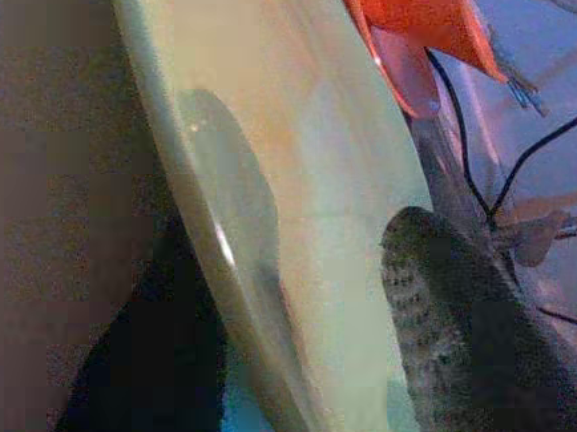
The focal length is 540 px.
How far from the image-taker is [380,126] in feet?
0.763

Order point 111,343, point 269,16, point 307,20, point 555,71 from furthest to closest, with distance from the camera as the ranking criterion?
point 555,71 > point 307,20 > point 269,16 > point 111,343

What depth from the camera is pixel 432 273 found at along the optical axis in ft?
0.261

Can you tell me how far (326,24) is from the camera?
0.205 m

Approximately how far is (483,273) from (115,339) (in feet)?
0.170

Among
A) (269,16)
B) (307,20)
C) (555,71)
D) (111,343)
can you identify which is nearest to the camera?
(111,343)

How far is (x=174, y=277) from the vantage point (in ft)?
0.219

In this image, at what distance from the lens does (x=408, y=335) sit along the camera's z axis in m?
0.083

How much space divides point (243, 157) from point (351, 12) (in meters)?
0.170

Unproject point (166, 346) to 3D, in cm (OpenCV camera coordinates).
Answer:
(-1.4, 1.5, 6.2)

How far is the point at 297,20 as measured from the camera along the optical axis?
0.179m

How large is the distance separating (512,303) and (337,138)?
109 mm

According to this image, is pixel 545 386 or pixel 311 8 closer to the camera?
pixel 545 386

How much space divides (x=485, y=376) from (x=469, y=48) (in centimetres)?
23.4

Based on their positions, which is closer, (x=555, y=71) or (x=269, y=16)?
(x=269, y=16)

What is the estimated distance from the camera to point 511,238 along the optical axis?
0.563 meters

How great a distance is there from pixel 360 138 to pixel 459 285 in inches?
5.23

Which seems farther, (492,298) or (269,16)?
(269,16)

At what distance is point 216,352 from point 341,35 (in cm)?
17.8

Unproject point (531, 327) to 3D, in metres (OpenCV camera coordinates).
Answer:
(0.031, 0.014, 0.070)

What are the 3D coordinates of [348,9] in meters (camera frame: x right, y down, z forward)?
(0.027, -0.092, 0.236)

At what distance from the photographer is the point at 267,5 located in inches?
6.20

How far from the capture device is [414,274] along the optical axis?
83 millimetres
